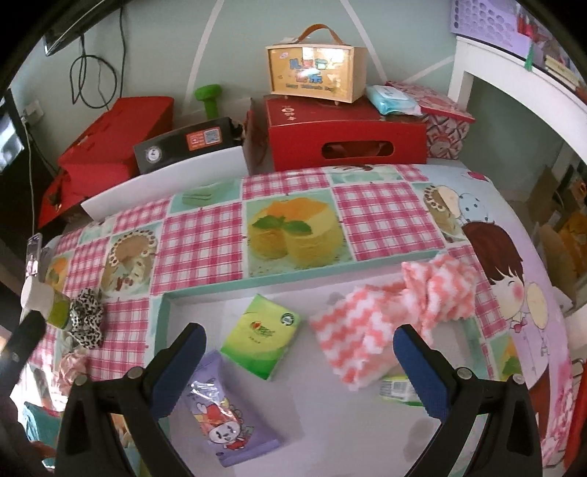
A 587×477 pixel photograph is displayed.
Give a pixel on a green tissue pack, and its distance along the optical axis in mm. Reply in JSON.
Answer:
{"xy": [262, 337], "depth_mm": 173}

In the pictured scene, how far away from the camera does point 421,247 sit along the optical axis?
24.1 cm

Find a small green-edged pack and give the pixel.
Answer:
(398,390)

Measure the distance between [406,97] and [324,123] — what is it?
0.21 meters

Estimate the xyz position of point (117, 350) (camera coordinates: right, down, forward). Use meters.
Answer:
(-0.217, 0.110, 0.190)

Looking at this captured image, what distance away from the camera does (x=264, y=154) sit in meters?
0.42

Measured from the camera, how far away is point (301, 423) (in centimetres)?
15.2

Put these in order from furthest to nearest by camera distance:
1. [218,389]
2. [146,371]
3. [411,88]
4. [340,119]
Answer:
[411,88] → [340,119] → [218,389] → [146,371]

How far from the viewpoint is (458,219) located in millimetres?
259

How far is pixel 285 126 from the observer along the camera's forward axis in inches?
13.51

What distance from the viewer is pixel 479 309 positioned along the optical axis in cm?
19.0

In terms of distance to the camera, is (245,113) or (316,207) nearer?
(316,207)

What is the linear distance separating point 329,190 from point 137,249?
28.5 centimetres

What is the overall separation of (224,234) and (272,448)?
237 millimetres

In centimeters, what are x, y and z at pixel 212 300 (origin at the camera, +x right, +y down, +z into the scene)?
(-8.5, 4.2, 21.4)

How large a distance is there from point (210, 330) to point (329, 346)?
114mm

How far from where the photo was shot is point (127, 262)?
0.26 meters

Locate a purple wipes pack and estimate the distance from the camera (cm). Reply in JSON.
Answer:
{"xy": [220, 407], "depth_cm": 14.5}

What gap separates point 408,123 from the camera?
0.35m

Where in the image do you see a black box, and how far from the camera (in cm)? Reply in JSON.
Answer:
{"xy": [187, 141], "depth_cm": 30.5}

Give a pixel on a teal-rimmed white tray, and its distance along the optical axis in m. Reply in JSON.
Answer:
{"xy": [294, 278], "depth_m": 0.206}

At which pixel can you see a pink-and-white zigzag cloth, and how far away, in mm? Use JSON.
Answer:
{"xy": [389, 323], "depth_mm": 162}

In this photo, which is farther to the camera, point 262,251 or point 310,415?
point 262,251
